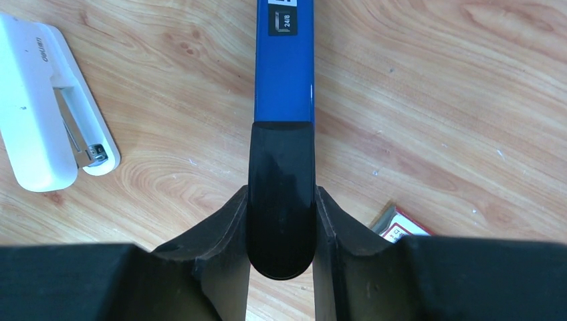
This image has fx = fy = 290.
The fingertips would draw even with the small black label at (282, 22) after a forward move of 5 centimetres.
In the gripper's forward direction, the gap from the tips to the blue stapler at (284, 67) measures 3 centimetres.
